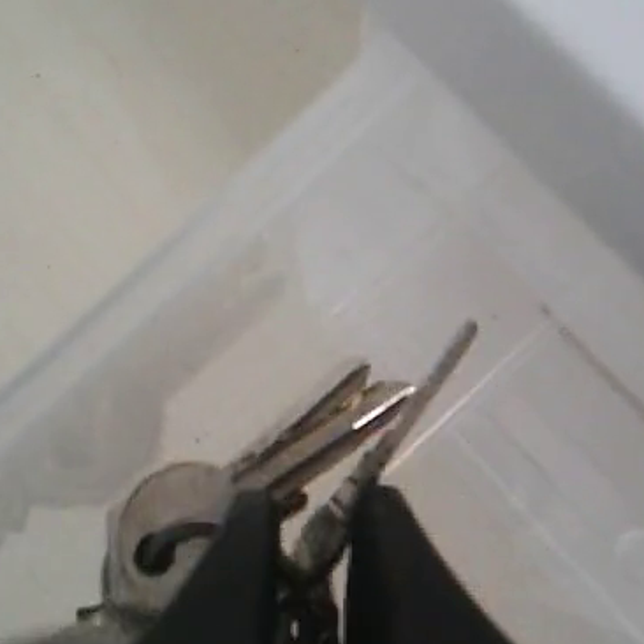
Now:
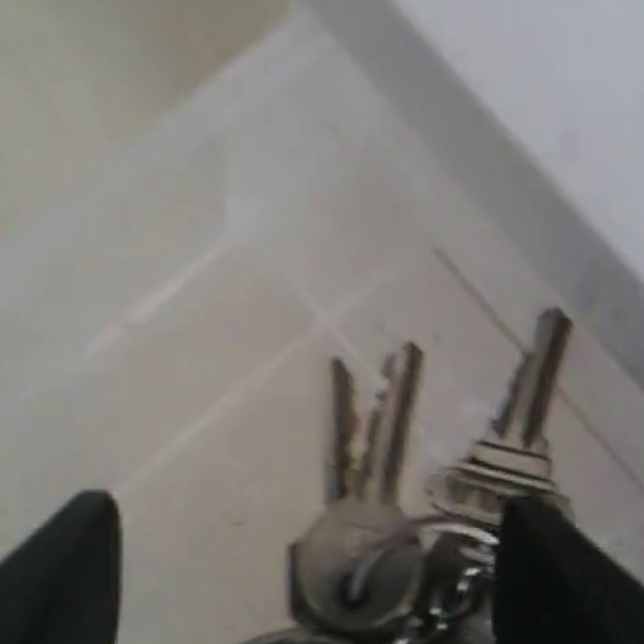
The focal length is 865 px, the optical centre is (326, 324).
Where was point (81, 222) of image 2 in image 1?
[137, 286]
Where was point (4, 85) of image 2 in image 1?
[54, 143]
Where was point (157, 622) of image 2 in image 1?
out of view
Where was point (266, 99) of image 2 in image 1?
[333, 142]
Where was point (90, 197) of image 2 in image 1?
[146, 259]
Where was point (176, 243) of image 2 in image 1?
[240, 304]
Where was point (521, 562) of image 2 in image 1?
on the gripper
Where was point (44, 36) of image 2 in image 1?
[95, 89]
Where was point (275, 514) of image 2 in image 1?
hidden
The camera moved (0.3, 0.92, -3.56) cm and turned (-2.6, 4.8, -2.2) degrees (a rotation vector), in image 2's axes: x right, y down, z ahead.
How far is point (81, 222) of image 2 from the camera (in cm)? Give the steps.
Match in image 1: (137, 286)
Lens distortion: small
Without the rotation = (137, 286) rotated by (2.6, -4.8, 2.2) degrees = (61, 236)
Shift in x = 61 - 81 = -20 px
Pixels from centre = 61 - 326 = -265 px
Depth = (focal length * move right - pixels from centre * move ahead) / shift = (865 * 0.3 - (-265) * (-3.56)) / (-20) = (259.5 - 943.4) / (-20) = -683.9 / (-20) = 34.2 cm
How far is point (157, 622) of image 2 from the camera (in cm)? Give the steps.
Match in image 1: out of view, so can't triangulate
Estimated depth ≈ 29.8 cm
